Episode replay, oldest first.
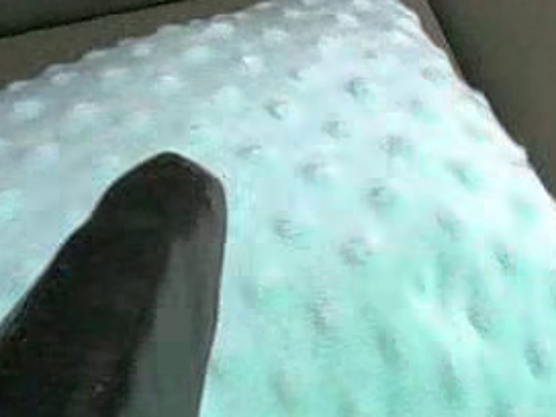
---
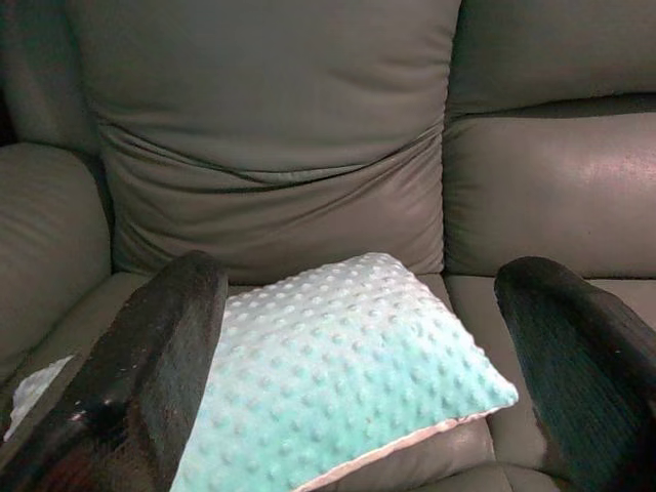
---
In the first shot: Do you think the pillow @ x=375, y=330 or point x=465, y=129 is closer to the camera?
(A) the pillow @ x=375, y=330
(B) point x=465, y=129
(A) the pillow @ x=375, y=330
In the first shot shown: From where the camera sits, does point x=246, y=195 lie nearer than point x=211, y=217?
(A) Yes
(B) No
(B) No
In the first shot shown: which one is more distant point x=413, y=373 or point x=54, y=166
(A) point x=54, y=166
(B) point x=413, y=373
(A) point x=54, y=166
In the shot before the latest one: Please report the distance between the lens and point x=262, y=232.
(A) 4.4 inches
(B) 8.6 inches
(B) 8.6 inches
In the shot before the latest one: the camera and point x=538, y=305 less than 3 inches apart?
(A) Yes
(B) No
(B) No
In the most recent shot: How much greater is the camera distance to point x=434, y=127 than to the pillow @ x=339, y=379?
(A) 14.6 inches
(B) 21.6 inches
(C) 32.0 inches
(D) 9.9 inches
(D) 9.9 inches
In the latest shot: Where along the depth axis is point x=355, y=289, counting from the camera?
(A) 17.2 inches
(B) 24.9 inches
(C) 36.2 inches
(A) 17.2 inches
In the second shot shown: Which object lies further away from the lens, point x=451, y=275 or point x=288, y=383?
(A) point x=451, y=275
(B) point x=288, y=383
(A) point x=451, y=275
